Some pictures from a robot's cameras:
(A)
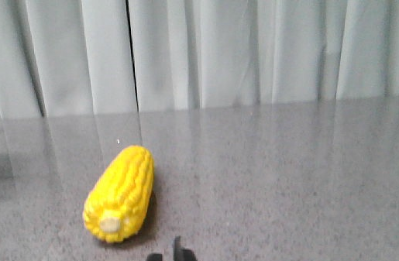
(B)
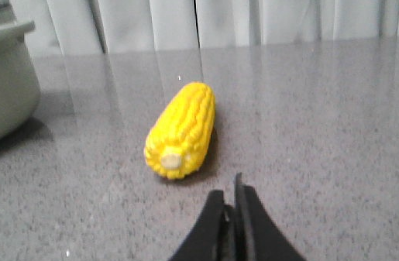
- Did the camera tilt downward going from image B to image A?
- no
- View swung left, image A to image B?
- yes
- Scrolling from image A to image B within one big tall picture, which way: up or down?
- down
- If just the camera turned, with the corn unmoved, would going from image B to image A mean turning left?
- no
